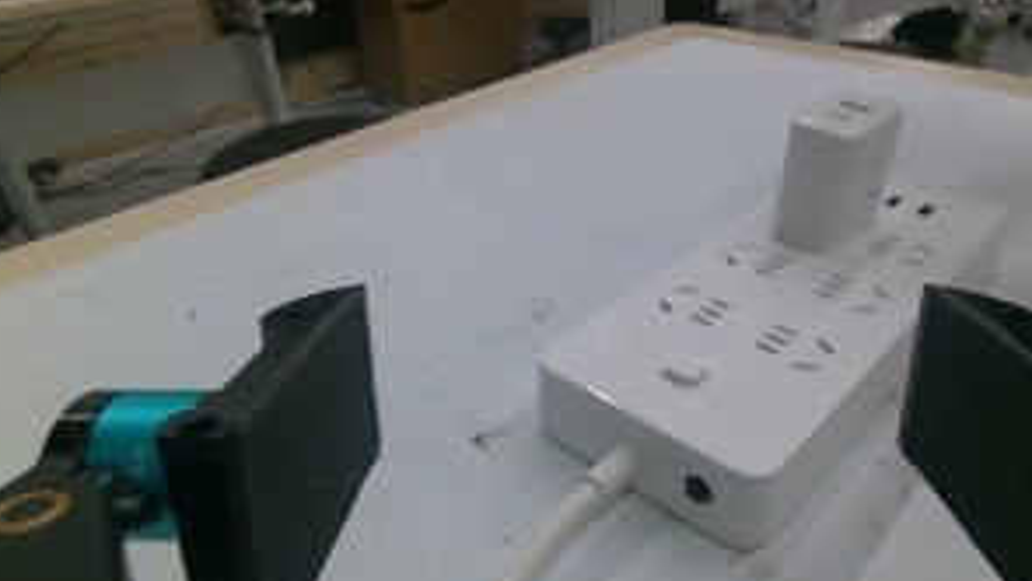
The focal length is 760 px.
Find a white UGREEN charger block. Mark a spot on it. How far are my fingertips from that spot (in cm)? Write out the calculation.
Where the fingertips would meet: pixel (638, 375), depth ≈ 11.4 cm
White UGREEN charger block: pixel (844, 131), depth ≈ 27.0 cm
Ahead = object depth − fingertip depth = 27.0 − 11.4 = 15.6 cm
Right of the fingertips ≈ 8.7 cm
Down from the fingertips ≈ -7.6 cm
Distance = √(ahead² + right² + down²) = √(15.6² + 8.7² + (-7.6)²) = 19.4 cm
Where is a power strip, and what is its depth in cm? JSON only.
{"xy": [736, 369], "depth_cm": 23.8}
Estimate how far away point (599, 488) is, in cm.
21.7
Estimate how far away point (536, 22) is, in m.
2.972
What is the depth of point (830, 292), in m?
0.274
